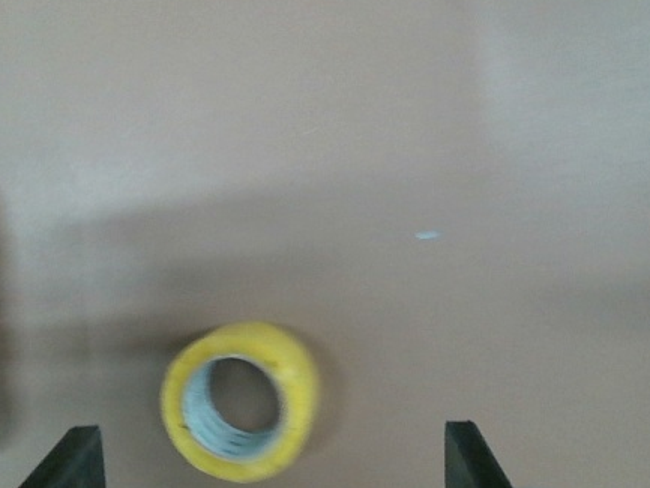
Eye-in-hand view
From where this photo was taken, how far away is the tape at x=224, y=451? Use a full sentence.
The depth at the tape at x=224, y=451 is 17.1 inches.
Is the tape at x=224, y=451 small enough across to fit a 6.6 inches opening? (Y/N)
Y
